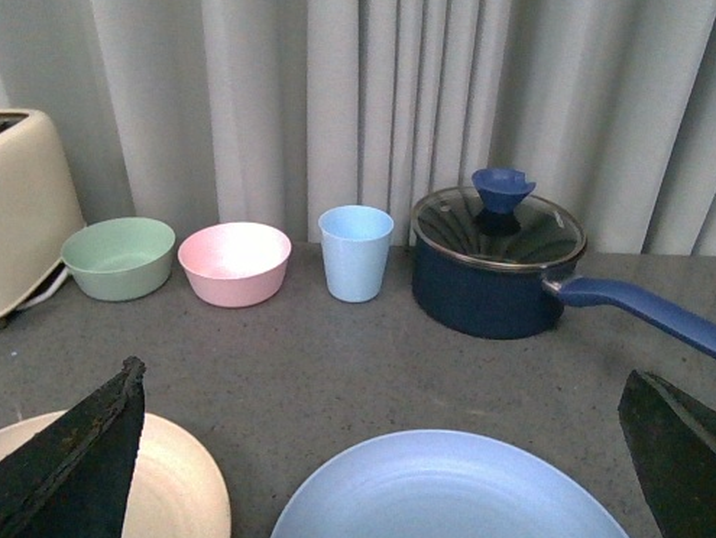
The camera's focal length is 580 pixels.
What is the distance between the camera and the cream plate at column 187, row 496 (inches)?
around 14.8 inches
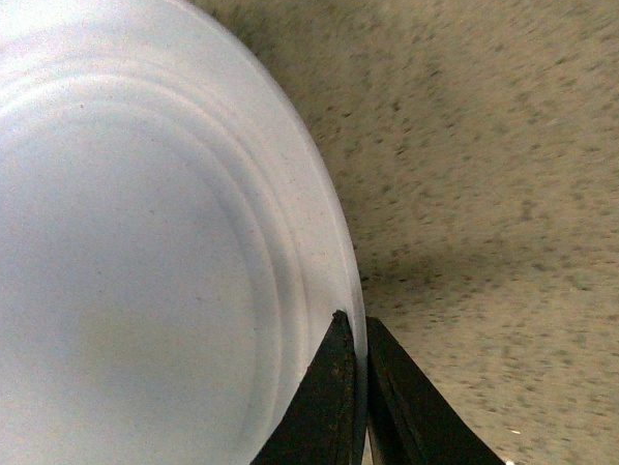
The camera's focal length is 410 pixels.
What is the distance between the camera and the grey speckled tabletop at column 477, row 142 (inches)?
around 6.4 inches
